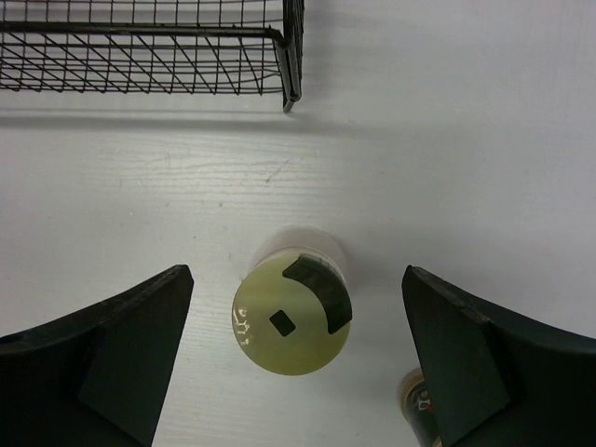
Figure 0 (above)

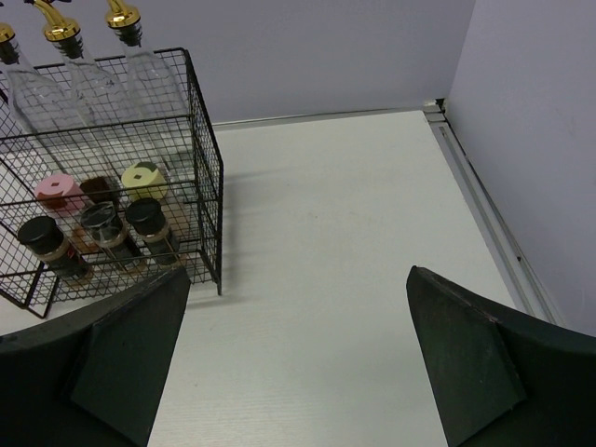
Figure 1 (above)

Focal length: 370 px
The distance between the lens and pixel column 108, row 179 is 54.5 centimeters.
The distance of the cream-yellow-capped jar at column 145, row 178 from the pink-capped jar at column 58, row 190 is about 10.7 centimeters.
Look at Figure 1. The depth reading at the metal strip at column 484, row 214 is 57.2 centimeters.
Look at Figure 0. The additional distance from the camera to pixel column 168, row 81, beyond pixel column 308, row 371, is 10.6 centimeters.
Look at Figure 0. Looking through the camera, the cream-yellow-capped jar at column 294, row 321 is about 13.9 centimeters away.
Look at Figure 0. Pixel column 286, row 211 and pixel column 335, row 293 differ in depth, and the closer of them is pixel column 335, row 293.
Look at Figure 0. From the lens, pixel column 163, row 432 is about 25.2 centimeters away.
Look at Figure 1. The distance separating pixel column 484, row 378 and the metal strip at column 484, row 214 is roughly 55.0 centimeters.
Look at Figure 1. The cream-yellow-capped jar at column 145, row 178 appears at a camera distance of 44.8 centimeters.
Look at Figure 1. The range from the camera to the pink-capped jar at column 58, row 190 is 44.4 centimeters.
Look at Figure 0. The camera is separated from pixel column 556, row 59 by 23.5 centimeters.
